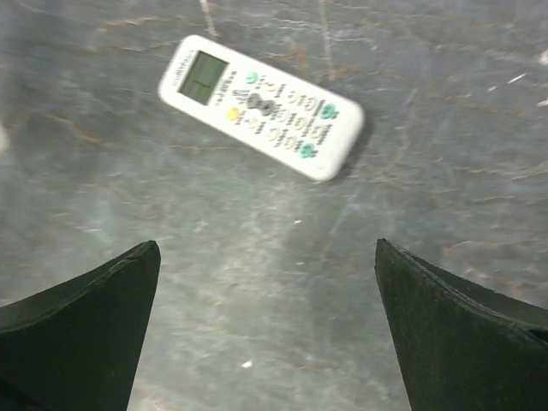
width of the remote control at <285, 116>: 0.048 meters.
